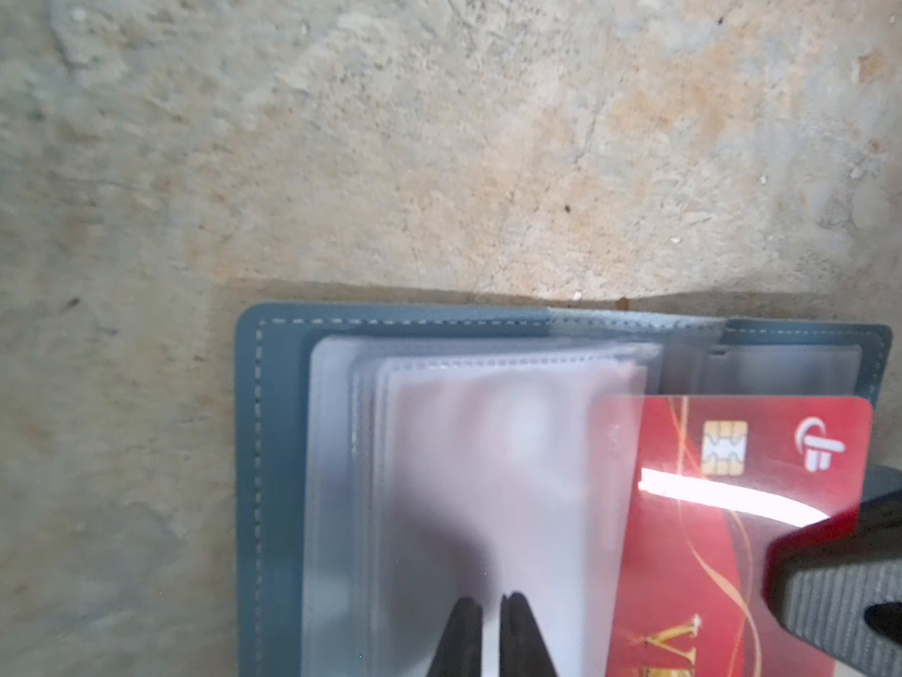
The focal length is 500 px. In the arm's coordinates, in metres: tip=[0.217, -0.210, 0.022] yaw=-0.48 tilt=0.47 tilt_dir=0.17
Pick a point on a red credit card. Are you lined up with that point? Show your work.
Red credit card: at (747, 468)
Where the gripper would land: (452, 566)
Error right in the image ≈ 0.056 m
Error up in the image ≈ 0.022 m
Image right, in the arm's axes = (cos(yaw), sin(yaw)) = (cos(-0.48), sin(-0.48)) = (0.887, -0.462)
Image up, in the arm's axes = (-sin(yaw), cos(yaw)) = (0.462, 0.887)
Move = error right × image right + error up × image up = 0.056 × (0.887, -0.462) + 0.022 × (0.462, 0.887) = (0.060, -0.006) m
Goal = tip + move = (0.217, -0.210) + (0.060, -0.006) = (0.277, -0.216) m
Distance to move = √(0.060² + (-0.006)²) = 0.060 m
Lined up (within 0.02 m)? 0.060 ≥ 0.02, so no
